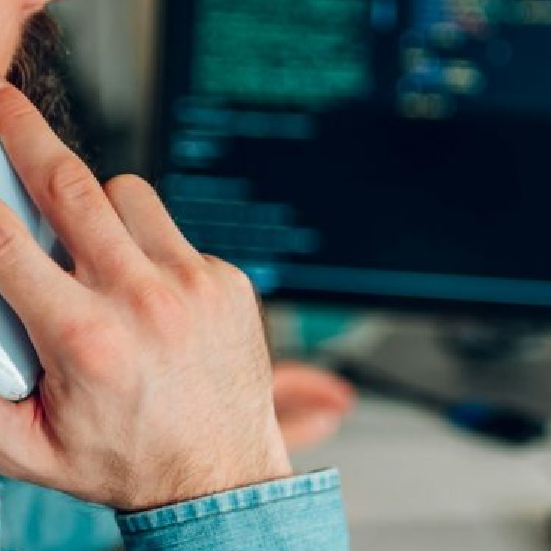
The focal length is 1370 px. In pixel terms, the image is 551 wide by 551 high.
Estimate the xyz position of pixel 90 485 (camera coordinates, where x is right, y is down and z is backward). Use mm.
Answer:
(-95, 109, -731)

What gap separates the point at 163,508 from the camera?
0.72m

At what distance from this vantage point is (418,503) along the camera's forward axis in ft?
3.65

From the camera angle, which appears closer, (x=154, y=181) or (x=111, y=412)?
(x=111, y=412)

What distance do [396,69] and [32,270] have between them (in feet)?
2.06

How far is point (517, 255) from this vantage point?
1.27 metres

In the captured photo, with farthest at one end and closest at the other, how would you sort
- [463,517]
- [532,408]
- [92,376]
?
[532,408] → [463,517] → [92,376]

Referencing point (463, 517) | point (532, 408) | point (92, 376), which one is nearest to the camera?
point (92, 376)

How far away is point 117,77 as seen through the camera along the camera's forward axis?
11.4 ft

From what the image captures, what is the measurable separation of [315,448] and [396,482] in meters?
0.10

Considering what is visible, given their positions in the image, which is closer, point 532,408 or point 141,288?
point 141,288

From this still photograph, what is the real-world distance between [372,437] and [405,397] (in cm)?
8

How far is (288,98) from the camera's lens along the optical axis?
128cm

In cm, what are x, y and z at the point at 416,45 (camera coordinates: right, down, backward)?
(13, -21, -125)

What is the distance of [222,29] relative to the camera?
129cm

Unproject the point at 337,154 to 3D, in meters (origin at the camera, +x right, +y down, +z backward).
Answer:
(0.06, -0.11, -1.28)

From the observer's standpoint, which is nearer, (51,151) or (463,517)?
(51,151)

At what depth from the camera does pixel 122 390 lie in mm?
709

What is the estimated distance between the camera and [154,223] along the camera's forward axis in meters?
0.77

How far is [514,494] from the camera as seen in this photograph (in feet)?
3.68

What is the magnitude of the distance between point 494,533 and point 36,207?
48 cm

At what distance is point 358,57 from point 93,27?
2.25 m

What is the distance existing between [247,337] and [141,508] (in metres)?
0.11
